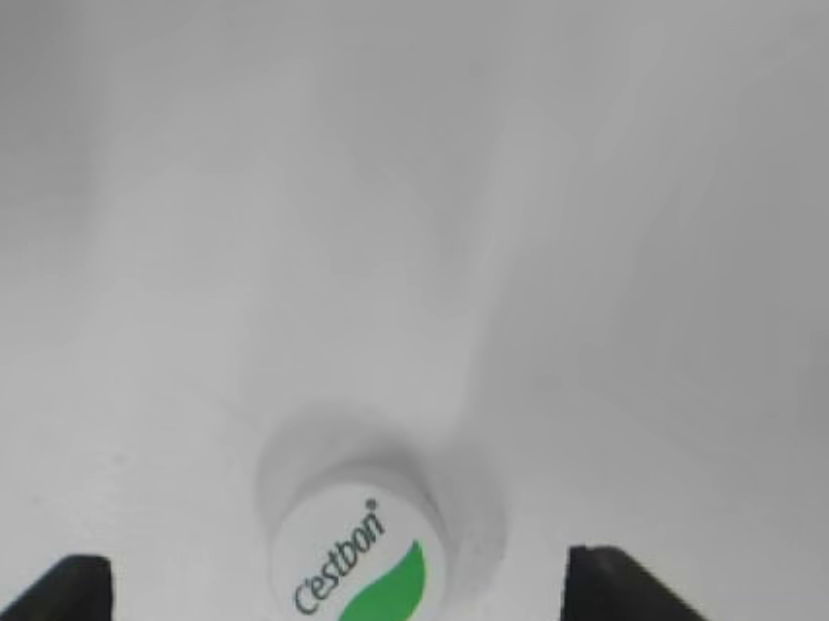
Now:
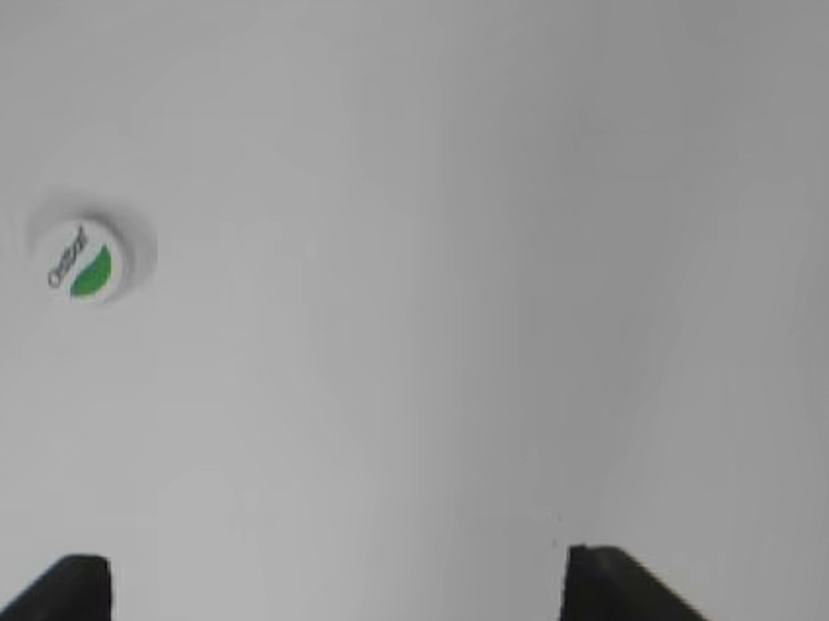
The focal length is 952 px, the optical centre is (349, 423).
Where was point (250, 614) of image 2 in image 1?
out of view
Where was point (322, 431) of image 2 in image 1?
out of view
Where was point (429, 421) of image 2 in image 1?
out of view
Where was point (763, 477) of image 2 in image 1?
out of view
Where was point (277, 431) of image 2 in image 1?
out of view
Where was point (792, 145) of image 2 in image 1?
out of view
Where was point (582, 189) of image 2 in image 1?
out of view
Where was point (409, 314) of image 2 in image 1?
out of view
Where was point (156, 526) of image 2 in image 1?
out of view
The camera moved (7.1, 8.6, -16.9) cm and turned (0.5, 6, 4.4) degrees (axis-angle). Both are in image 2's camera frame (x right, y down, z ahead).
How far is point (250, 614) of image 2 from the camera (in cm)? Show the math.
In image 1: out of view, so can't triangulate
Depth by eye ≈ 35.0 cm
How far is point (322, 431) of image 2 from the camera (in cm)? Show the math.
In image 1: out of view, so can't triangulate
Depth by eye ≈ 33.9 cm
